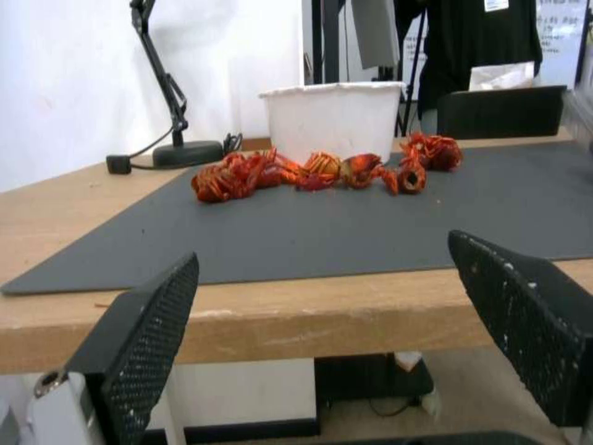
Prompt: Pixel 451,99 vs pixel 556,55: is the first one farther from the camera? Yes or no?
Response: no

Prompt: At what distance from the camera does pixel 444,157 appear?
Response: About 40 cm from the camera.

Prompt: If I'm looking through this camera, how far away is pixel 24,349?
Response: 16 cm from the camera.

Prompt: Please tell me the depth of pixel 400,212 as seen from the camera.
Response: Its depth is about 28 cm.

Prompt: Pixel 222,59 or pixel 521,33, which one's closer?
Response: Pixel 222,59 is closer to the camera.

